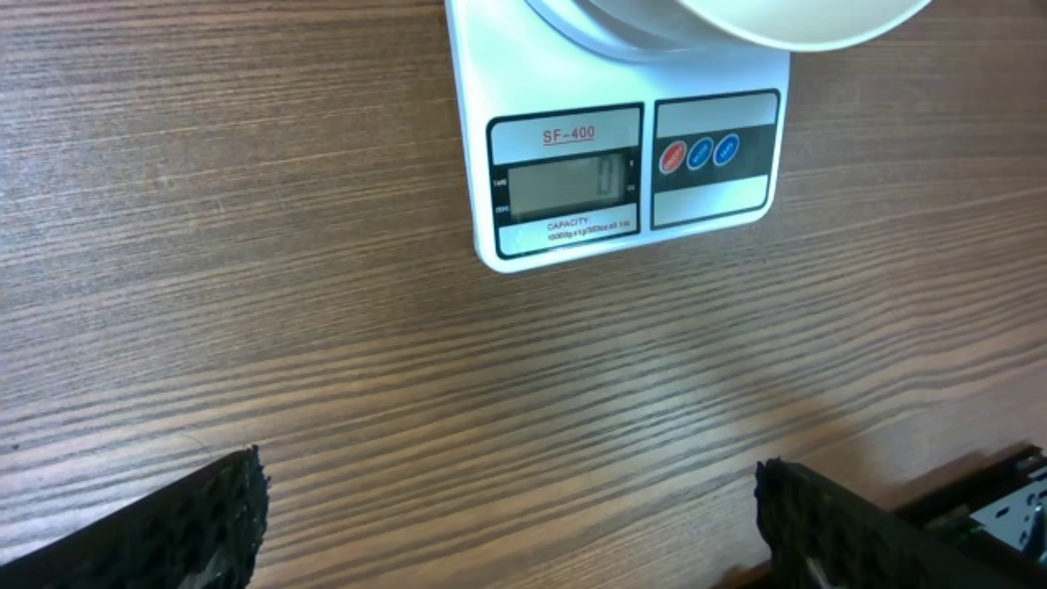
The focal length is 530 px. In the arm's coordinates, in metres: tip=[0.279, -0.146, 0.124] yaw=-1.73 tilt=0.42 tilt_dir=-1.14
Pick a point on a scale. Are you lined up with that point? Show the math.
Scale: at (624, 120)
Where the gripper would land: (407, 305)
Gap right in the picture ~ 0.086 m
Gap up in the picture ~ 0.075 m
Picture right, in the arm's axes = (cos(yaw), sin(yaw)) = (cos(-1.73), sin(-1.73)) = (-0.159, -0.987)
Picture up, in the arm's axes = (-sin(yaw), cos(yaw)) = (0.987, -0.159)
Move = gap right * picture right + gap up * picture up = 0.086 * (-0.159, -0.987) + 0.075 * (0.987, -0.159) = (0.060, -0.097) m
Target = tip + move = (0.279, -0.146) + (0.060, -0.097) = (0.339, -0.243) m
Length of the move = sqrt(0.060**2 + (-0.097)**2) = 0.114 m
Lined up (within 0.02 m)? 0.114 >= 0.02, so no
